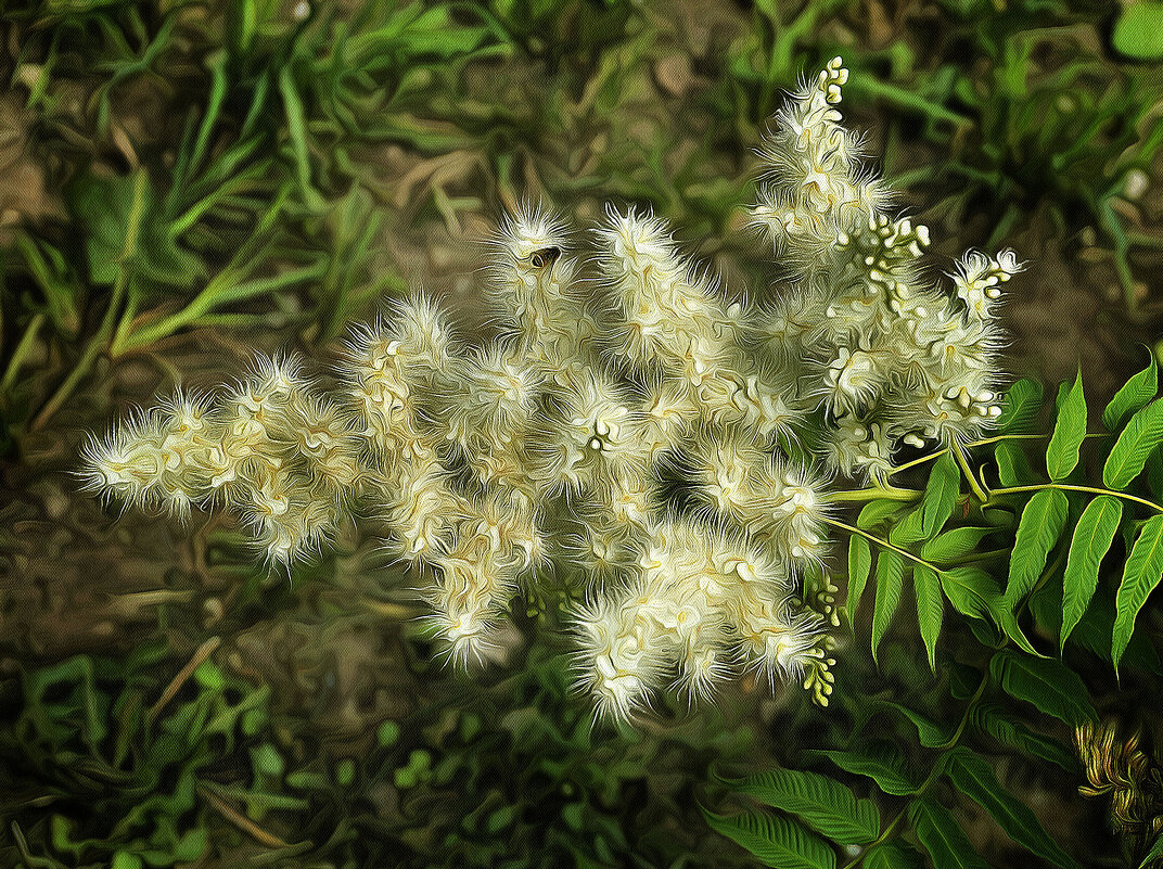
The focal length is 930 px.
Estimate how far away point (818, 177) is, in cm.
16.7
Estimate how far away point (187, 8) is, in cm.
24.2
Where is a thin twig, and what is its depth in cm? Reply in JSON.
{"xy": [240, 819], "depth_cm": 23.9}
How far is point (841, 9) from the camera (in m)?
0.241
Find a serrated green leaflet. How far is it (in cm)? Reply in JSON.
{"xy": [1086, 559], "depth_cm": 17.7}
